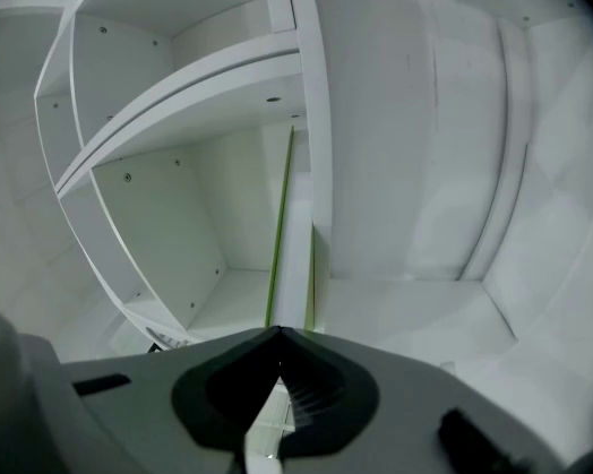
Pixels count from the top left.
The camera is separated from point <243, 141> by 33.3 centimetres.
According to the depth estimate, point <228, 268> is 53.1 centimetres from the camera.
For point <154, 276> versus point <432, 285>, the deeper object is point <432, 285>.
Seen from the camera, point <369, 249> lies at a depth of 42.6 centimetres.
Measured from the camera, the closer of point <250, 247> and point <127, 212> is point <127, 212>.
